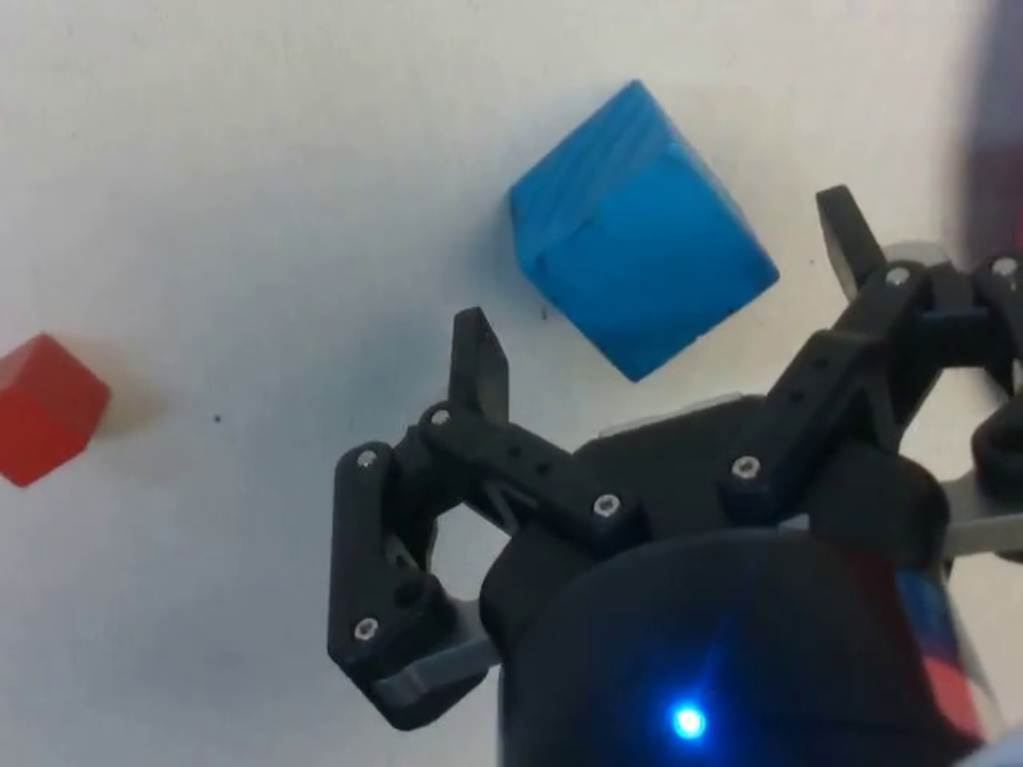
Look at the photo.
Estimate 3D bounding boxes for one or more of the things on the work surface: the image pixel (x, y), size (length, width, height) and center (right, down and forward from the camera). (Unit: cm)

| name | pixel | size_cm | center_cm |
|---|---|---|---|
| blue cube | [622, 226] | [4.9, 4.6, 6.5] | [3.3, -4.4, 25.9] |

